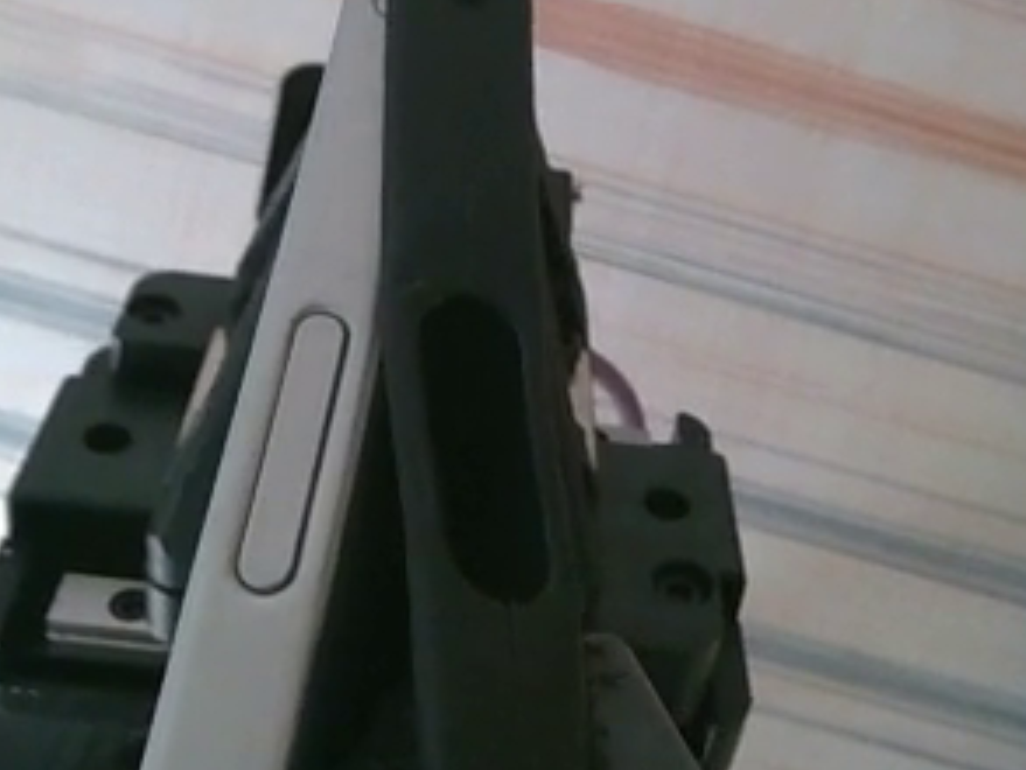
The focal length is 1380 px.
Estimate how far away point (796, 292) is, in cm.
75.0
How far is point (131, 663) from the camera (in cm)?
17.5
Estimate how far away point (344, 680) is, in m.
0.080
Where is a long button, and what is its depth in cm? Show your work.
Location: (274, 537)
Edges: (259, 592), (327, 317)
Size in pixels = sqrt((327 - 259)**2 + (592 - 317)**2) = 283 px
Actual size ~ 1.8 cm
Distance = focal length * actual size / size in pixels = 1380 * 1.8 / 283 = 8.8 cm
